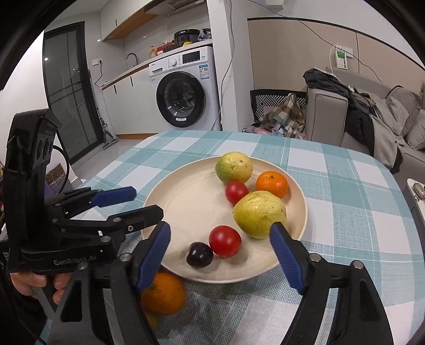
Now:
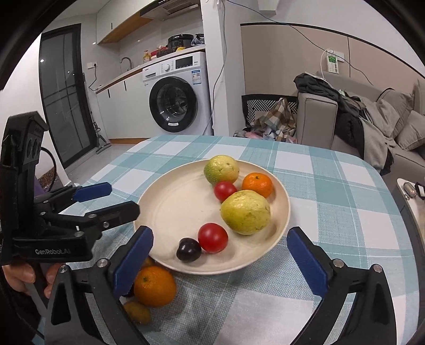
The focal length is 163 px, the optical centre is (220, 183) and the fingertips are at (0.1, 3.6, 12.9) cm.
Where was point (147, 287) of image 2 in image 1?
[155, 295]
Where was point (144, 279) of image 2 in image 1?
[152, 288]
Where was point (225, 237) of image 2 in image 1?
[238, 241]
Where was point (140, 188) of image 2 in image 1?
[147, 186]
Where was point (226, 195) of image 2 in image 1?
[238, 195]
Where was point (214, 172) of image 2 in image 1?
[226, 169]
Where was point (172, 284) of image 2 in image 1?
[181, 291]
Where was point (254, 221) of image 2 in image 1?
[270, 225]
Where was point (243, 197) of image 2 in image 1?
[258, 199]
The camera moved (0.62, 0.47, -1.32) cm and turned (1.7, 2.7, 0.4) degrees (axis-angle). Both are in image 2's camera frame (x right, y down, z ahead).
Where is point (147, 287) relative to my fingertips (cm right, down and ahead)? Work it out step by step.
Match in image 1: (155, 295)
Lens distortion: too large to triangulate
Depth by eye ≈ 10.5 cm
Right of the camera ≈ -6.0 cm
Down from the camera ≈ 8.6 cm
Offset = (right, down, depth) - fingertips = (-6.0, 8.6, 10.5) - (0.1, 3.6, 12.9) = (-6.1, 5.0, -2.4) cm
Is that point where the fingertips would close? no
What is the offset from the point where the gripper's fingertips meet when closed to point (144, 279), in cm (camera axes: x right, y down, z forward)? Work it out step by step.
Match in image 1: (152, 288)
Lens distortion: too large to triangulate
Depth by eye ≈ 11.1 cm
Right of the camera ≈ -6.5 cm
Down from the camera ≈ 8.2 cm
Offset = (right, down, depth) - fingertips = (-6.5, 8.2, 11.1) - (0.1, 3.6, 12.9) = (-6.6, 4.6, -1.8) cm
Is that point where the fingertips would close? no
